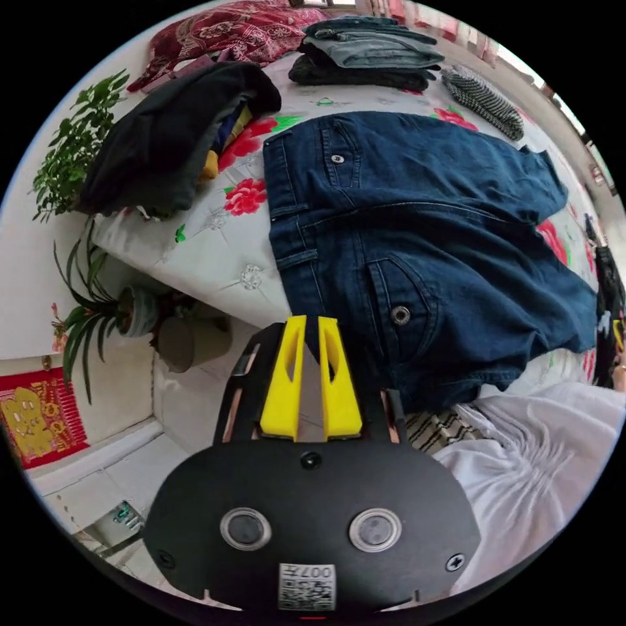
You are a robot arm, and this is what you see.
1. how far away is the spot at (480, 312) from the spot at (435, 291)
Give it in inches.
3.1
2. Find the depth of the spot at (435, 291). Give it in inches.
7.4
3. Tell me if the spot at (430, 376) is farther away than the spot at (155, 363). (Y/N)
N
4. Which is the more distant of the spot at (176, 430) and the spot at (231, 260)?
spot at (176, 430)
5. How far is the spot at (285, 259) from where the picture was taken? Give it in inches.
10.0
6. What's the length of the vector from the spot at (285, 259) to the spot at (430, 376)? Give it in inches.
10.4
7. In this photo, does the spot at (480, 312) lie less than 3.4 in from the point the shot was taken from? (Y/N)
N
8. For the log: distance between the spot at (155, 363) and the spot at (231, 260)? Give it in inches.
84.7
